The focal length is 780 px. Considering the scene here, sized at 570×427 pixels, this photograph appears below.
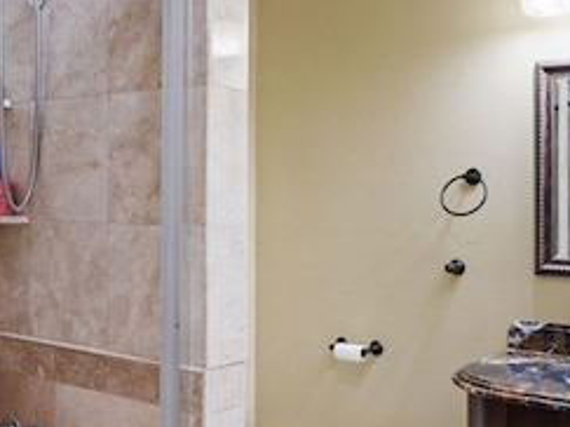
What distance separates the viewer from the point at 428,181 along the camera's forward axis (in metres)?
2.88

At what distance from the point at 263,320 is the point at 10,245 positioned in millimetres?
1492

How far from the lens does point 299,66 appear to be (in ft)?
10.6

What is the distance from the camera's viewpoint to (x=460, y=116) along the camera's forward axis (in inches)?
111

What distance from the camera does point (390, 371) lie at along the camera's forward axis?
296 cm

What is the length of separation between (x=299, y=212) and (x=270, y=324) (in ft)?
1.64

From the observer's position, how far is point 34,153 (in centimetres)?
196

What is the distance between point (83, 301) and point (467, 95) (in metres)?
1.62

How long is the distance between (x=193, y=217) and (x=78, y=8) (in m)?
0.63

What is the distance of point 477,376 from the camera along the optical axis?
221 cm

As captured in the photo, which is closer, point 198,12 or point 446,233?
point 198,12

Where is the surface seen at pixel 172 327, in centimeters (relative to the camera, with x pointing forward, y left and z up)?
(164, 24, -24)

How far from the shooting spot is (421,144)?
2.90m

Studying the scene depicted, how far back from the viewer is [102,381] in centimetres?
178

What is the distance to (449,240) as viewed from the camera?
9.26 ft

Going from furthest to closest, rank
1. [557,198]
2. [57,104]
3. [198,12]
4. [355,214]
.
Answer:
[355,214], [557,198], [57,104], [198,12]

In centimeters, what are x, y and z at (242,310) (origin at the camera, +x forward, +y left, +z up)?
(168, 9, -21)

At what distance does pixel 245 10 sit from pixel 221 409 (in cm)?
87

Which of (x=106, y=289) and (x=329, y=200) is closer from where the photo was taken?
(x=106, y=289)

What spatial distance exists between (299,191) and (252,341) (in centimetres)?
69

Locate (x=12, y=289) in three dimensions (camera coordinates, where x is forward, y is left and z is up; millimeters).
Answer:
(2006, 699, -198)

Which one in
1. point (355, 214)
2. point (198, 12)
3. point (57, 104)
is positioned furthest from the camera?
point (355, 214)

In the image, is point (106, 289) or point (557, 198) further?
point (557, 198)
